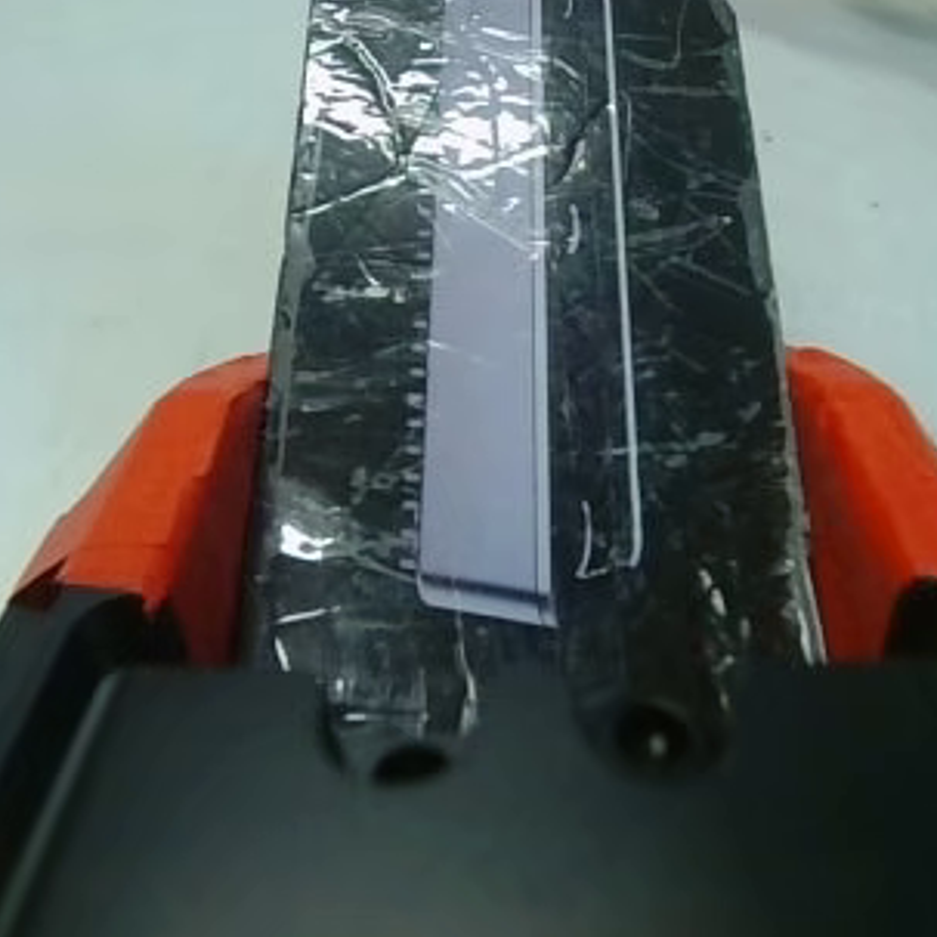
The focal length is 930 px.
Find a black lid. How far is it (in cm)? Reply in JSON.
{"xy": [530, 304], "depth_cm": 10.9}
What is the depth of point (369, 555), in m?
0.096
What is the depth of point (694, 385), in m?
0.105
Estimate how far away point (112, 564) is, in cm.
8.1
